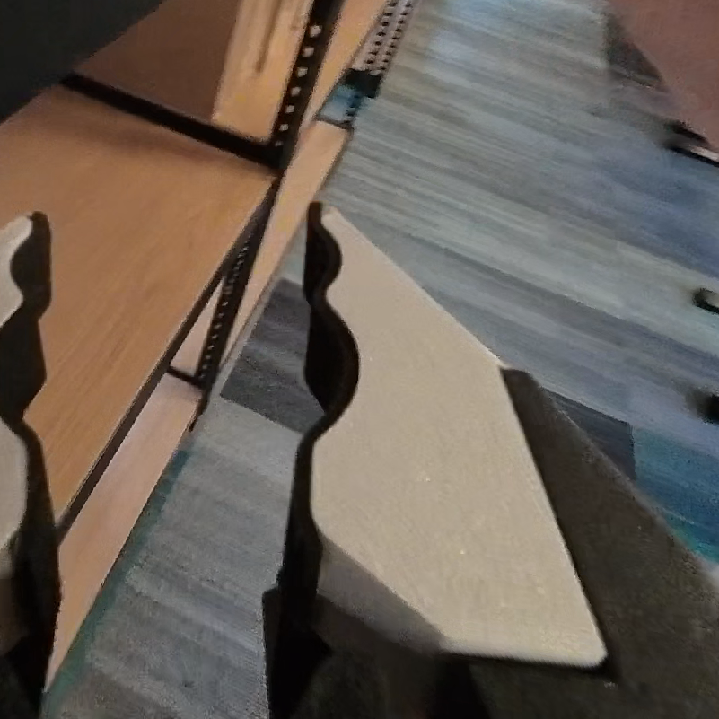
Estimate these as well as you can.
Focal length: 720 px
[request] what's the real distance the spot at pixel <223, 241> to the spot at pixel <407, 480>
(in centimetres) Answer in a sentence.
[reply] The direct distance between the spot at pixel <223, 241> and the spot at pixel <407, 480> works out to 89.1 cm.
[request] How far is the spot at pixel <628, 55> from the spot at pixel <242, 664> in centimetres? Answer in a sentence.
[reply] The straight-line distance between the spot at pixel <628, 55> and the spot at pixel <242, 664> is 368.4 cm.
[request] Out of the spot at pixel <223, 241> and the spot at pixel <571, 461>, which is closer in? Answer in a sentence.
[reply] Of the two, the spot at pixel <223, 241> and the spot at pixel <571, 461>, the one nearest the camera is the spot at pixel <571, 461>.
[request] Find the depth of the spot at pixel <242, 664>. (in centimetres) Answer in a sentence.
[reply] The camera sees the spot at pixel <242, 664> at a depth of 124.2 cm.
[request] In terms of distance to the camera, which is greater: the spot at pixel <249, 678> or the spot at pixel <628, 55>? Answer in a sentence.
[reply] Between the spot at pixel <249, 678> and the spot at pixel <628, 55>, the object deeper in the scene is the spot at pixel <628, 55>.
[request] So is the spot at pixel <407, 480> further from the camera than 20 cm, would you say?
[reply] no
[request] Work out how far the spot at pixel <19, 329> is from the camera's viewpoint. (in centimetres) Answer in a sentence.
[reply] Along the camera's viewing axis, the spot at pixel <19, 329> is 9.3 cm out.
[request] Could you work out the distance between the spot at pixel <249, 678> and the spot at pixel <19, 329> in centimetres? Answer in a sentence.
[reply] distance from the spot at pixel <249, 678> to the spot at pixel <19, 329> is roughly 125.7 cm
